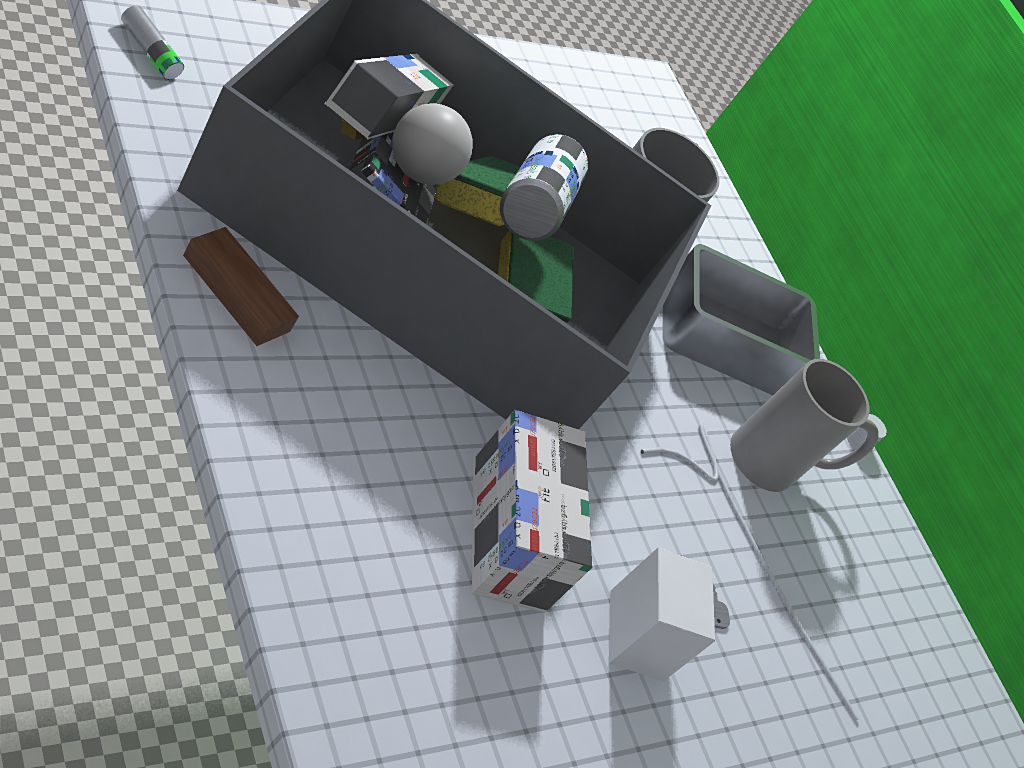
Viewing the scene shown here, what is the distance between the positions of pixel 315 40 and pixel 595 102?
37.7 centimetres

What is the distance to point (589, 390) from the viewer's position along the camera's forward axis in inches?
43.00

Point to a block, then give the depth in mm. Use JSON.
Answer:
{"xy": [661, 615], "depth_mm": 1001}

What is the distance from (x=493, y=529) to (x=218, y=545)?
0.201 m

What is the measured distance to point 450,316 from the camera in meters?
1.097

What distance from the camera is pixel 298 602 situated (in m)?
0.949

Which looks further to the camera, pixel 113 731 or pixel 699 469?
pixel 113 731

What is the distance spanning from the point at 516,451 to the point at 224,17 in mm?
537

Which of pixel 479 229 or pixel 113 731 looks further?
pixel 113 731

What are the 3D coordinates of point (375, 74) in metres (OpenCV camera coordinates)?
(-0.108, -0.245, 1.085)

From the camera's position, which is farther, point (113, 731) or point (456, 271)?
point (113, 731)

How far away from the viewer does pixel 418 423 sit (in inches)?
43.18

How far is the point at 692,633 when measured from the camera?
1006 mm

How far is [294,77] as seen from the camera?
123.6 cm

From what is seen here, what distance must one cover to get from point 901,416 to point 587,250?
1.458 feet

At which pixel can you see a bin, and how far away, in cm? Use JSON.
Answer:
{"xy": [744, 309], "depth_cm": 137.9}

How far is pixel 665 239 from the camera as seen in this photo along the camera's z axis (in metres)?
1.289

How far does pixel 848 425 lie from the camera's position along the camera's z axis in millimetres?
1175

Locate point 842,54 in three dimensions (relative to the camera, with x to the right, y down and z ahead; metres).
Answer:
(0.382, -0.381, 1.584)
